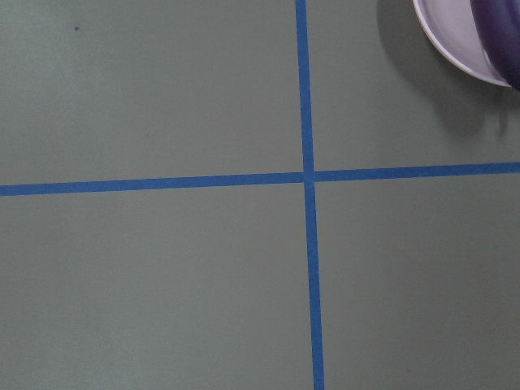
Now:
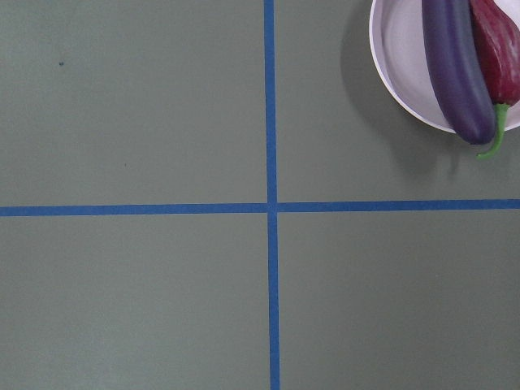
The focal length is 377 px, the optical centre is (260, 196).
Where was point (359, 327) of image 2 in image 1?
[408, 305]
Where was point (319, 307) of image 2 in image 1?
[364, 284]
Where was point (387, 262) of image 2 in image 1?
[437, 233]
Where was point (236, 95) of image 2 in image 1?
[267, 57]
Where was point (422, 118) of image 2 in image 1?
[468, 69]
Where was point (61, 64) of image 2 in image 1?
[76, 29]
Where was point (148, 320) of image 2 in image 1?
[176, 305]
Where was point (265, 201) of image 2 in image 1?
[301, 170]
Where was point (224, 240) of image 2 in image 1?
[258, 214]
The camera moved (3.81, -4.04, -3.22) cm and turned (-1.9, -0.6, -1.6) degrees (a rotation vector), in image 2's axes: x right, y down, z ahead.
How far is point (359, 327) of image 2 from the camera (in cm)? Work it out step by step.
Same point in image 1: (408, 305)
Lens distortion: small
With the camera's turn undone = (408, 305) rotated by (1.9, 0.6, 1.6) degrees = (408, 296)
Shift in x = 408 - 359 = 49 px
Pixels from centre = 408 - 260 = 148 px
Depth = (focal length × move right - pixels from centre × move ahead) / shift = (377 × 3.81 - 148 × (-3.22)) / 49 = (1436.37 - (-476.56)) / 49 = 1912.93 / 49 = 39.0 cm
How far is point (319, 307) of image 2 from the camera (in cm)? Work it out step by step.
Same point in image 1: (364, 284)
Lens distortion: small
With the camera's turn undone = (364, 284) rotated by (1.9, 0.6, 1.6) degrees = (365, 274)
Shift in x = 365 - 319 = 46 px
Pixels from centre = 365 - 260 = 105 px
Depth = (focal length × move right - pixels from centre × move ahead) / shift = (377 × 3.81 - 105 × (-3.22)) / 46 = (1436.37 - (-338.1)) / 46 = 1774.47 / 46 = 38.6 cm
